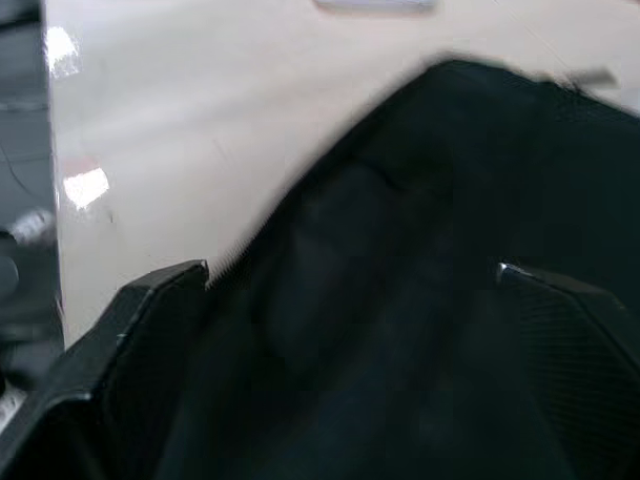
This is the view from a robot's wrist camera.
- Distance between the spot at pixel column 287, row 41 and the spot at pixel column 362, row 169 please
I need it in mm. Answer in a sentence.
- Between the spot at pixel column 287, row 41 and the spot at pixel column 362, row 169, the distance is 178 millimetres.
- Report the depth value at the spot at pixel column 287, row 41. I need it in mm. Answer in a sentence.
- The spot at pixel column 287, row 41 has a depth from the camera of 330 millimetres.
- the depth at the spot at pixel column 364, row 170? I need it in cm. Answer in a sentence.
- Relative to the camera, the spot at pixel column 364, row 170 sits at a depth of 21.2 centimetres.
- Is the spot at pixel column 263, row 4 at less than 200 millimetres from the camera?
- no
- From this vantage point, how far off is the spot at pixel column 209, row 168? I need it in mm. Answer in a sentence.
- Measured from the camera, the spot at pixel column 209, row 168 is 258 millimetres away.
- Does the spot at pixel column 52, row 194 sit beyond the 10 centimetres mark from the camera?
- yes
